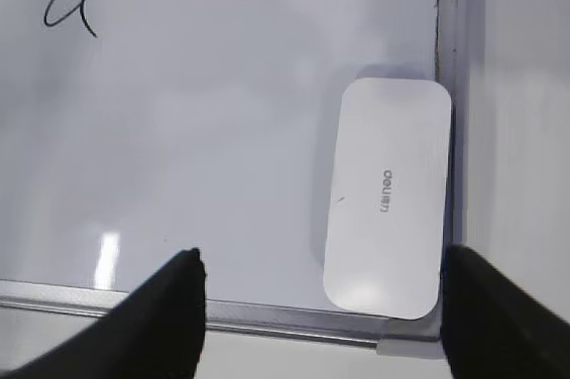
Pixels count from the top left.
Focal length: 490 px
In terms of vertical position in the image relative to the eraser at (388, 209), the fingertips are further down.
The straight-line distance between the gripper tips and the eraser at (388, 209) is 15.5 cm.
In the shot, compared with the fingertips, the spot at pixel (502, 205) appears higher.
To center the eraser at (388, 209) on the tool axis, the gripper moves 4.0 cm right and 5.6 cm down.
